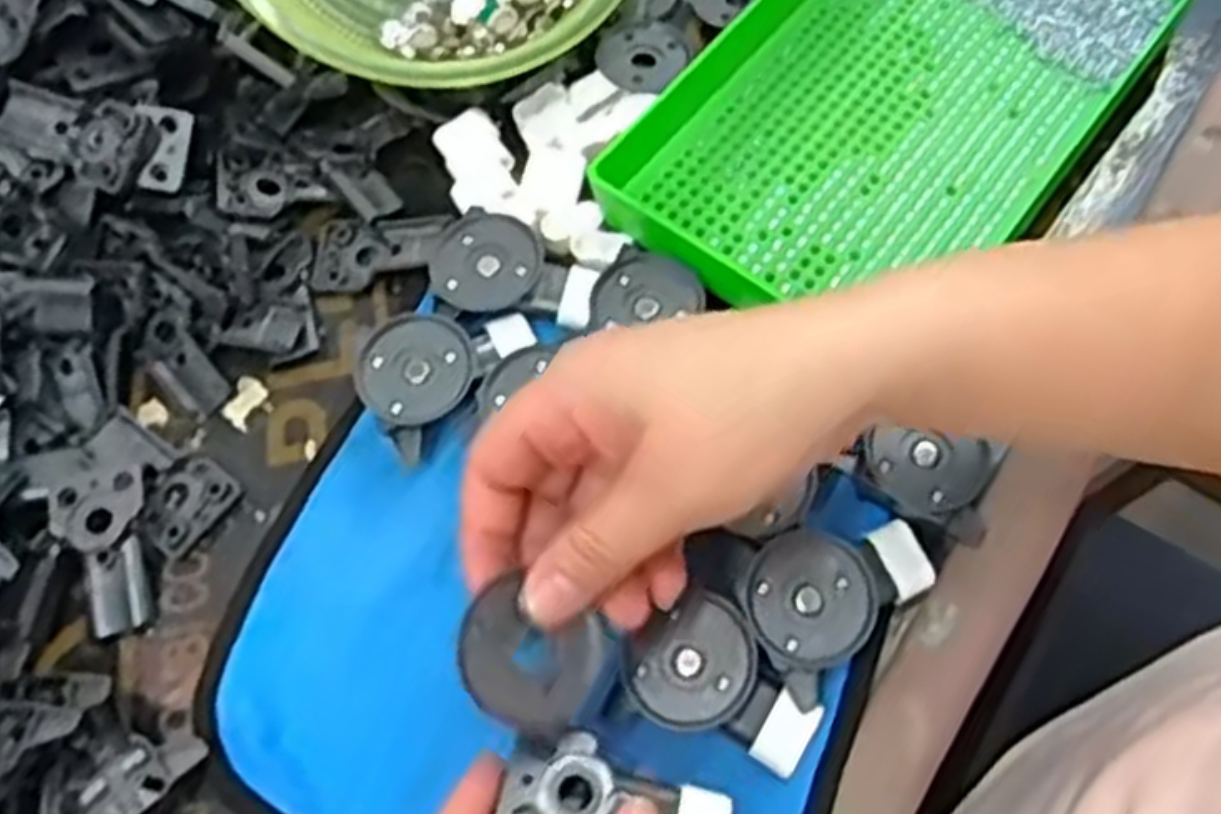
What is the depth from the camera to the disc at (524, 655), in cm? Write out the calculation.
Opposite edges: (460, 626), (605, 700)
Physical span across the view ≈ 4.6 cm
Span in the image = √((605 − 460)² + (700 − 626)²) = 163 px
Focal length ≈ 1180 px
Distance = focal length × physical span ÷ span in the image = 1180 × 4.6 ÷ 163 = 33.3 cm
